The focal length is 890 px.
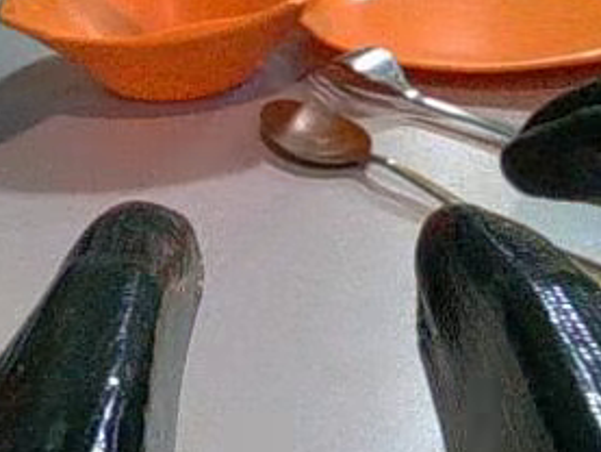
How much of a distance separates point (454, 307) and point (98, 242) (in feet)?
0.12

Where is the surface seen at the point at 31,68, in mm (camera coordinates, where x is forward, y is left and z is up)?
(517, 162, 95)

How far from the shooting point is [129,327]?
72mm

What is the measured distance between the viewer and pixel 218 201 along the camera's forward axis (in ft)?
1.24

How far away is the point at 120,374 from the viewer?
0.07m

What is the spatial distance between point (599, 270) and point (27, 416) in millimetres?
281

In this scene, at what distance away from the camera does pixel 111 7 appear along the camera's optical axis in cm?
51.5

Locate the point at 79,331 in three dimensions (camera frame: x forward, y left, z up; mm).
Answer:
(71, 18, -8)

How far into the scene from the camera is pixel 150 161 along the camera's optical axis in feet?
1.35

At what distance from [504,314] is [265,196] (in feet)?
0.99

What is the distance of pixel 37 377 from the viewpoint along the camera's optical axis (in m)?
0.07

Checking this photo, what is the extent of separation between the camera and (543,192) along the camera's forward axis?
262 mm

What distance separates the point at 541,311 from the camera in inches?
2.94

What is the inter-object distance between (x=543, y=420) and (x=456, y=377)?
0.078 ft

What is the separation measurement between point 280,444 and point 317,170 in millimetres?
160

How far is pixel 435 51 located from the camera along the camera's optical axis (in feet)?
1.56

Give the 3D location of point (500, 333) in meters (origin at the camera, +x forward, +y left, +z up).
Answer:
(0.076, -0.017, -0.009)
